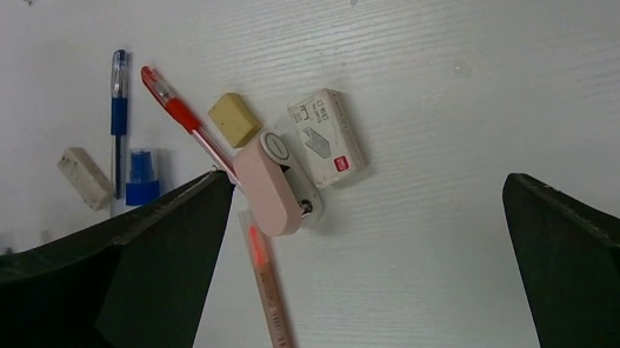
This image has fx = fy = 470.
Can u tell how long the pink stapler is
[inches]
2.4
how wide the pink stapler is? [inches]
1.5
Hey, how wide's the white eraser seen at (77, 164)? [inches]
0.9
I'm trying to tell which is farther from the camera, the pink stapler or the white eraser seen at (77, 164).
white eraser
